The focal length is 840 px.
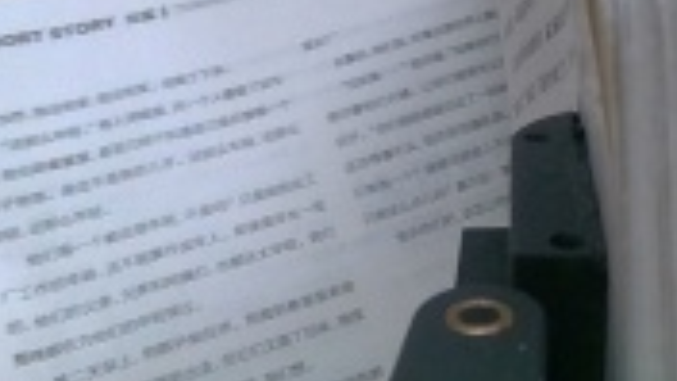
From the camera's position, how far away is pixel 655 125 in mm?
59

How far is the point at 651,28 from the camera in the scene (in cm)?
5.8

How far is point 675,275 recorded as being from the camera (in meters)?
0.06

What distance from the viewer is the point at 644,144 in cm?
6.0

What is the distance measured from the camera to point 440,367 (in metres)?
0.07
